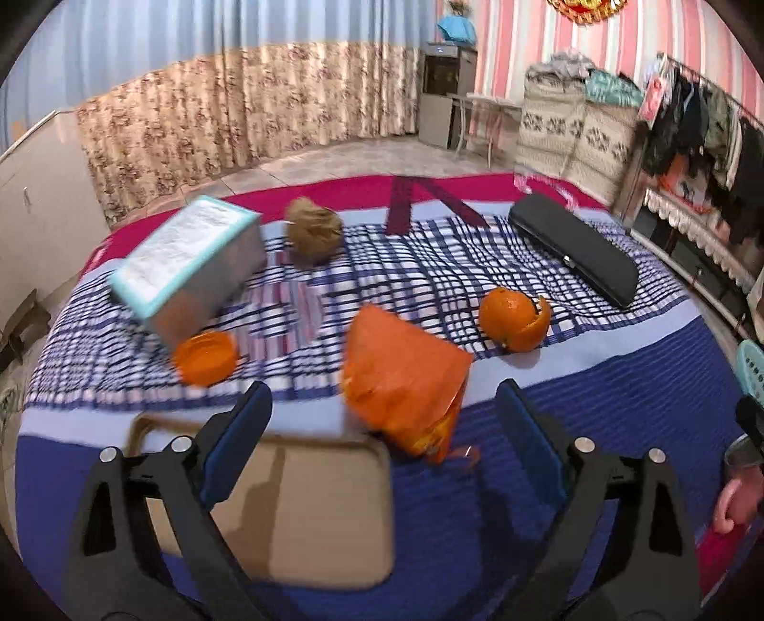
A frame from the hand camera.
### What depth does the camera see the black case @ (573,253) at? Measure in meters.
0.229 meters

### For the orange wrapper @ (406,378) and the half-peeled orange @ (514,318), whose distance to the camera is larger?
the half-peeled orange

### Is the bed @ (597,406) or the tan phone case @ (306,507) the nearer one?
the tan phone case

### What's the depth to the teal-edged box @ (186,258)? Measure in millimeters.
155 millimeters

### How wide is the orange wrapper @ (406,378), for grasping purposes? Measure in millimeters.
64 millimeters

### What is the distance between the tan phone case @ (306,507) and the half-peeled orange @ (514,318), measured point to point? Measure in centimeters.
15.1 centimeters

